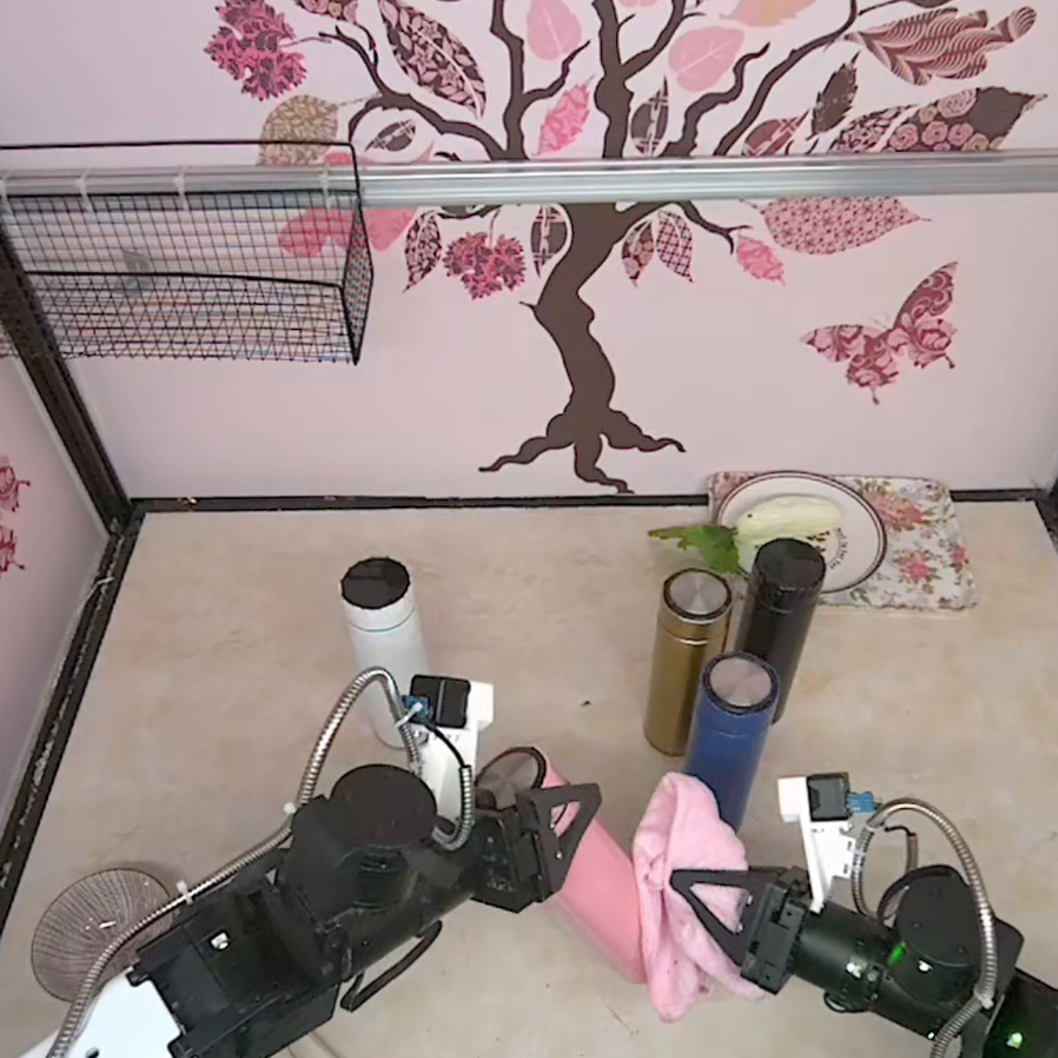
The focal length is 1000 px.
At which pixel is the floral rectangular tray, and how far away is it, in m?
(927, 565), 1.175 m
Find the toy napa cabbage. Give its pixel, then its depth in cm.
(763, 520), 115.5 cm
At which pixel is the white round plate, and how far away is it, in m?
(814, 507), 1.168 m
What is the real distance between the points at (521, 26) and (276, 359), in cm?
35.4
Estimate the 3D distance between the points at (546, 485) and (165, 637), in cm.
48.2
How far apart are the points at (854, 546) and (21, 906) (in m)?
0.94
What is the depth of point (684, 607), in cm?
85.4
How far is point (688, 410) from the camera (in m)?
1.20
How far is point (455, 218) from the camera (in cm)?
99.8
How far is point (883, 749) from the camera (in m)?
1.02
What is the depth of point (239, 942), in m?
0.52
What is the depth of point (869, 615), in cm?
112.2
